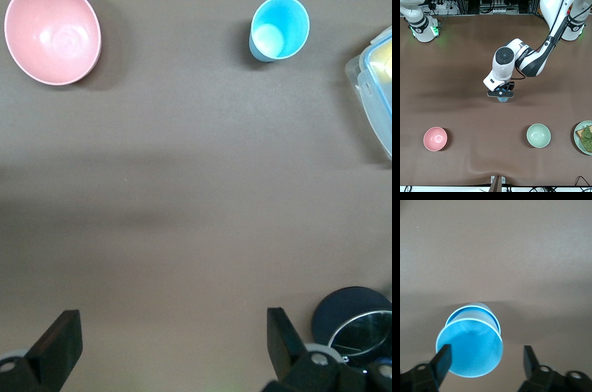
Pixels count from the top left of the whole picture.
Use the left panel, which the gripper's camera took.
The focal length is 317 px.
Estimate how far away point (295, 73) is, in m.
0.500
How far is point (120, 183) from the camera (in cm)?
54.2
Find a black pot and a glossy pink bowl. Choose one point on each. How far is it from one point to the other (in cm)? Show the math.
Black pot: pixel (370, 327), depth ≈ 57.2 cm
Glossy pink bowl: pixel (52, 38), depth ≈ 47.7 cm
Gap in the image plane ≈ 72.0 cm
Depth gap = 57.2 - 47.7 = 9.5 cm
Total distance = √(gap in the image plane² + depth gap²) = √(72.0² + 9.5²) = 72.6 cm
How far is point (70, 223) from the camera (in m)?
0.560
